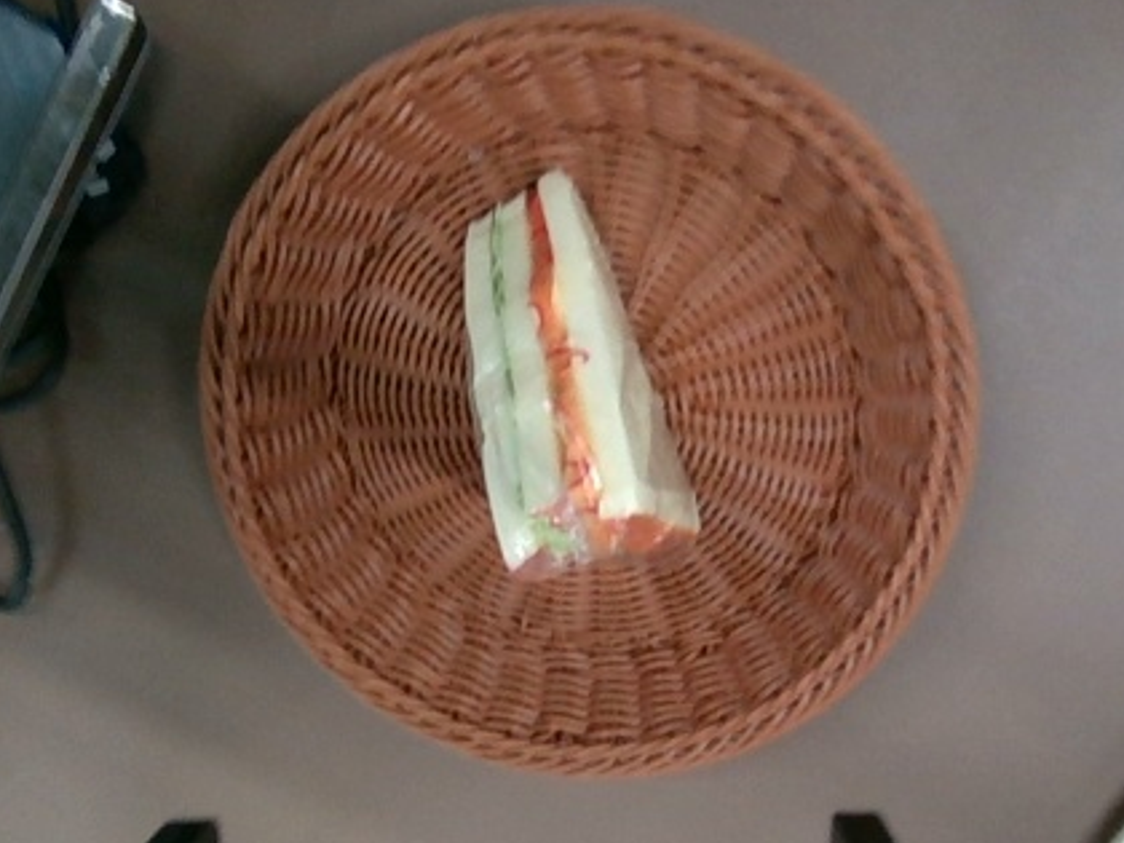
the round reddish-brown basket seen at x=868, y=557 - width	291 mm
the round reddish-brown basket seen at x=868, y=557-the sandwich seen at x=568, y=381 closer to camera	the sandwich
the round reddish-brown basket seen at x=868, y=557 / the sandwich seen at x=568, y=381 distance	145 mm
